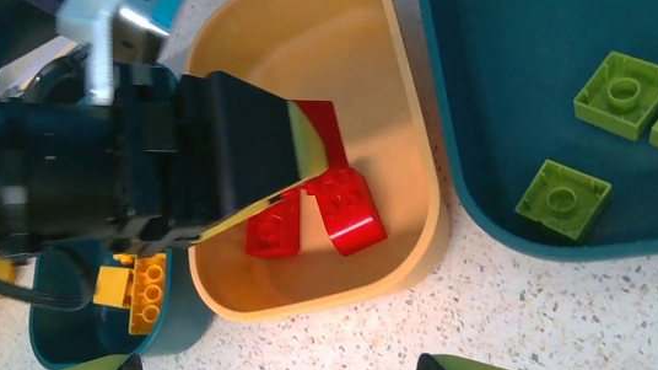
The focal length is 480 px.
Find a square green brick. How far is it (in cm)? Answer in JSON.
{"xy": [620, 100], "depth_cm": 24.3}
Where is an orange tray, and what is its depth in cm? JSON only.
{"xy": [312, 32], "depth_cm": 38.7}
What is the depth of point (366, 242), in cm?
30.8
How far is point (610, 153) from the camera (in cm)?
25.0
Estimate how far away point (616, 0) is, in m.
0.270
